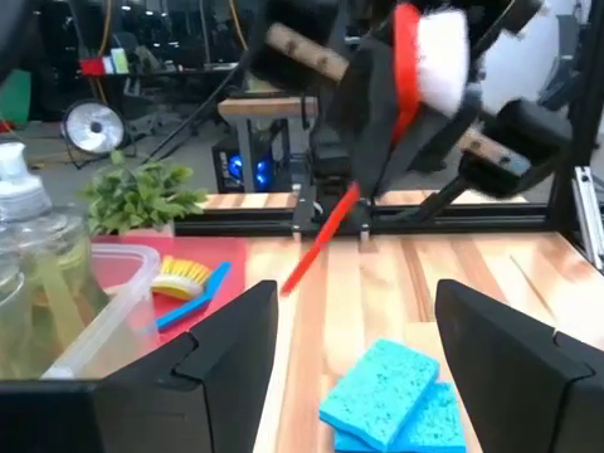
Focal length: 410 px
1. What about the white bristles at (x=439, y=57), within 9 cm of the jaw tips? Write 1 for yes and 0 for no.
0
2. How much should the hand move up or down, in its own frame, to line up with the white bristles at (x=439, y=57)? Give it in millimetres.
Up: 67 mm
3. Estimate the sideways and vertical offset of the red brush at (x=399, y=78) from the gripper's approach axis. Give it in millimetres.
Right: 26 mm, then up: 57 mm
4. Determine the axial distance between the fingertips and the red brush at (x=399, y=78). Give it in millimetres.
108 mm
